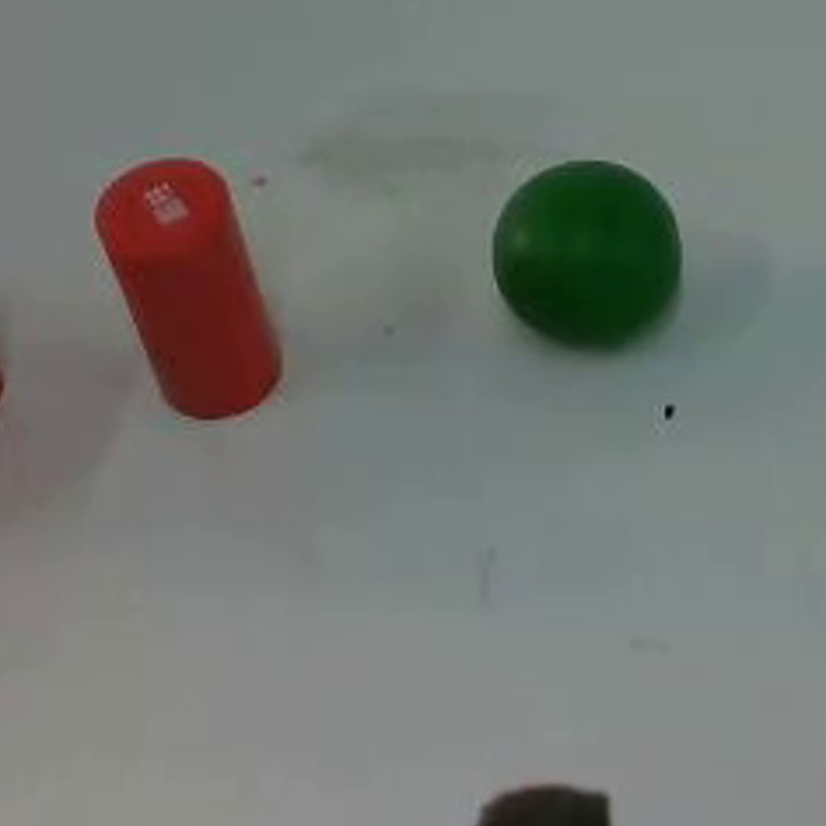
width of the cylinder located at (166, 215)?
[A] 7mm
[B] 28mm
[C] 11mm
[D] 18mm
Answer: B
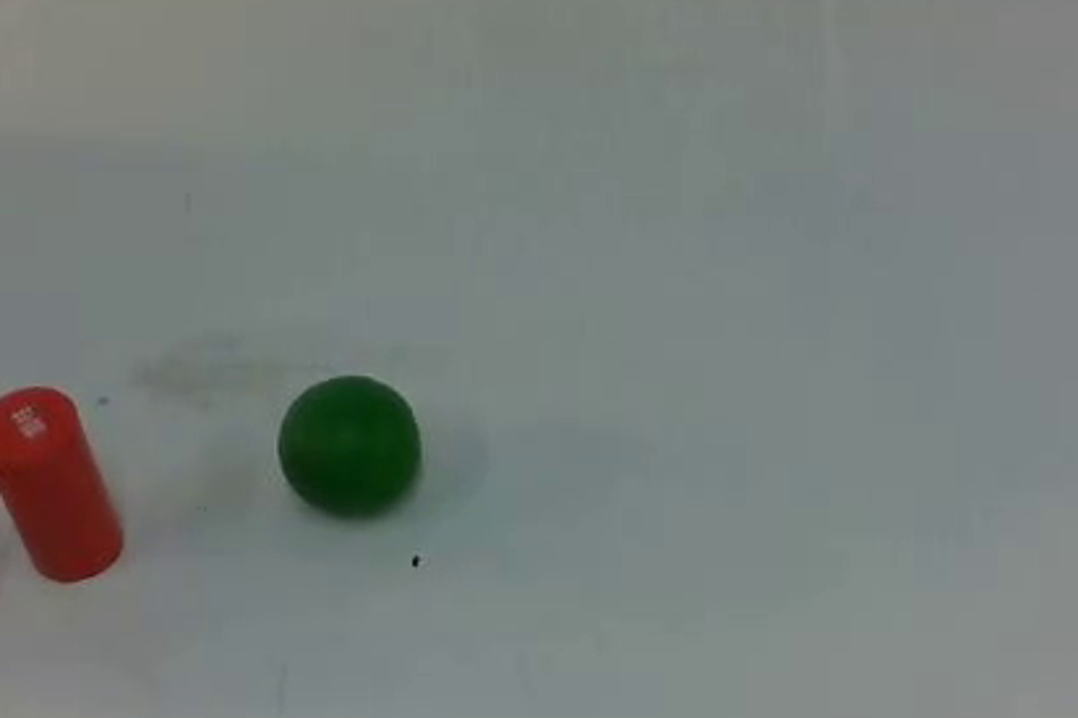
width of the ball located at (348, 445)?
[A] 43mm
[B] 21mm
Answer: A
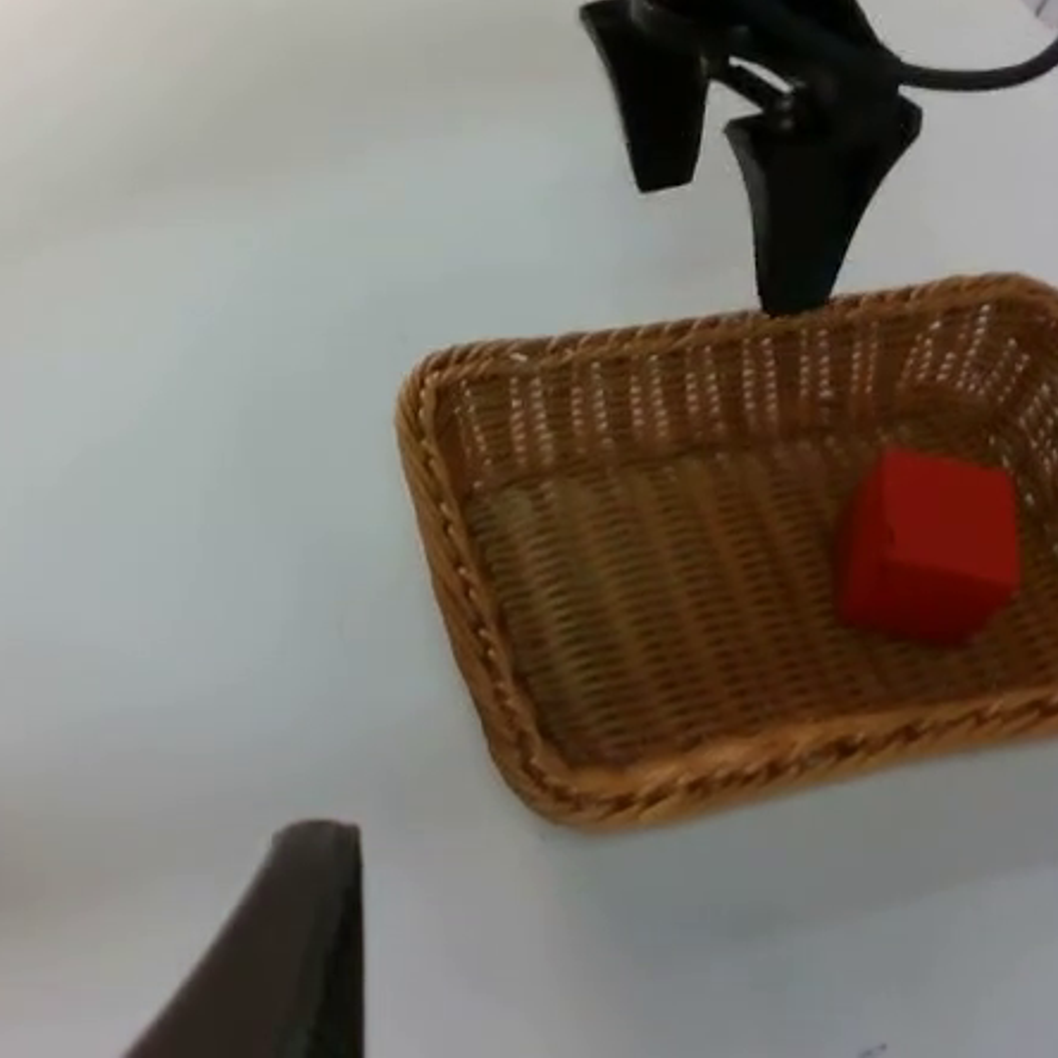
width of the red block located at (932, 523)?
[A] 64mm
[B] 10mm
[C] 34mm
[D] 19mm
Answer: A
